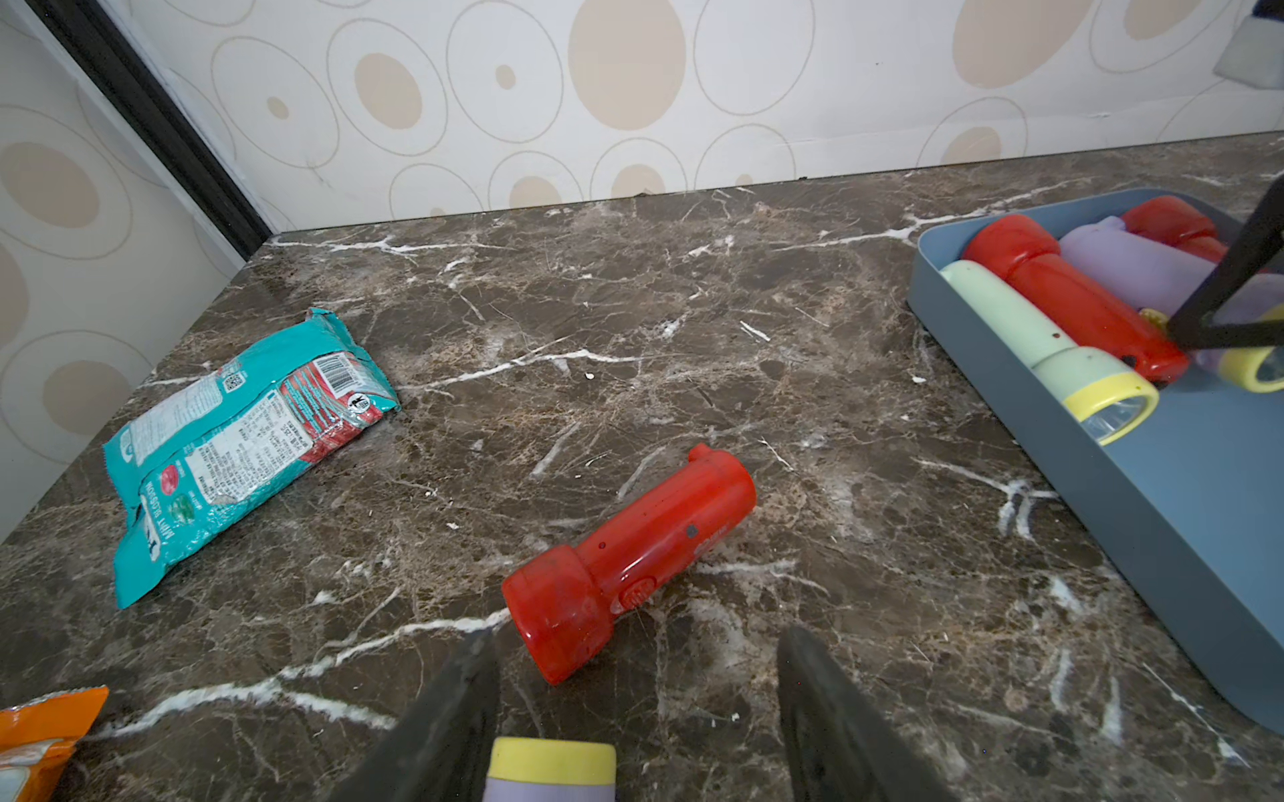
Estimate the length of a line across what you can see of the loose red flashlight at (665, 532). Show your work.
True span ~ 11.8 cm
Edges: (522, 638), (747, 472)
Span in pixels = sqrt((747 - 522)**2 + (638 - 472)**2) = 280 px
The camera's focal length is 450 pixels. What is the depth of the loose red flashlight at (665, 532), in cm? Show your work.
Depth = focal length * true span / span in pixels = 450 * 11.8 / 280 = 19.0 cm
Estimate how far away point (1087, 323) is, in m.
0.24
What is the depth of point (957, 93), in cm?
42.1
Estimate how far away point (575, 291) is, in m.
0.36
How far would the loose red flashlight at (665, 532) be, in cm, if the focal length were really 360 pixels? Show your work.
Depth = focal length * true span / span in pixels = 360 * 11.8 / 280 = 15.2 cm
